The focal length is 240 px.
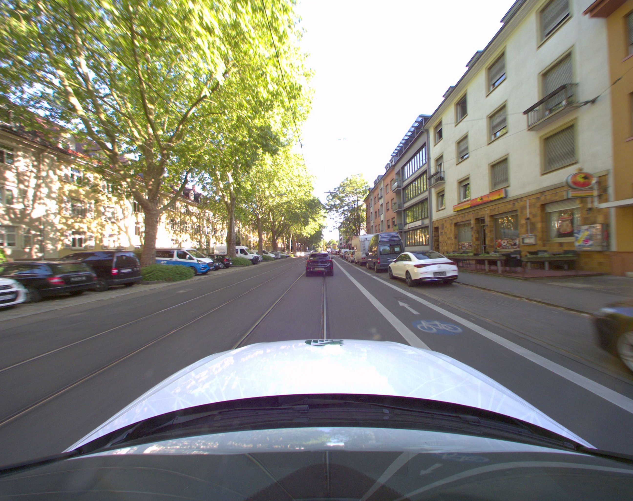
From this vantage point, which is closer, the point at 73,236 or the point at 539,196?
the point at 539,196

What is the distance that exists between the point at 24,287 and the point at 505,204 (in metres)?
21.7

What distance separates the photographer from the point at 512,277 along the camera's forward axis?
31.8 ft

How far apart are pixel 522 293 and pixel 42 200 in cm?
3090

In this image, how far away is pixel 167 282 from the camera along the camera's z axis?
13.3 meters

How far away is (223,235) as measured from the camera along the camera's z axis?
53.3 metres

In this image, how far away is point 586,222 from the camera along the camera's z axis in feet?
31.8

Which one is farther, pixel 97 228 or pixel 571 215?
pixel 97 228

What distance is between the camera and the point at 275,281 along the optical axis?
39.6 feet

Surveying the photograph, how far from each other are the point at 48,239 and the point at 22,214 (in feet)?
7.72

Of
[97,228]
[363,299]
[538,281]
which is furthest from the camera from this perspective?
[97,228]

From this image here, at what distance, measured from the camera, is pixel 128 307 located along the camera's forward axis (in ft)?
23.4

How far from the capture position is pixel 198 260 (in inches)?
672

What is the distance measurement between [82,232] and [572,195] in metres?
34.8

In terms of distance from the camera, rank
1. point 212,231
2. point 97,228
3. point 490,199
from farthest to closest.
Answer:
point 212,231 → point 97,228 → point 490,199

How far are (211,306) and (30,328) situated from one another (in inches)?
145

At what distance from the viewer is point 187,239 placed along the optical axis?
129ft

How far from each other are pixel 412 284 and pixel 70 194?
29.4 meters

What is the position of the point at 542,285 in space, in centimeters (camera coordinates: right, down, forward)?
(730, 117, 780)

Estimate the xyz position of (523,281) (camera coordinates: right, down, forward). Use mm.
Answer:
(7414, 1164, 8685)

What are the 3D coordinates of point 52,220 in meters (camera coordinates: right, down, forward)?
(-22.09, -2.37, 19.52)

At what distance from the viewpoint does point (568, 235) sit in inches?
421

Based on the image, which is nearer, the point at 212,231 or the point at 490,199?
the point at 490,199
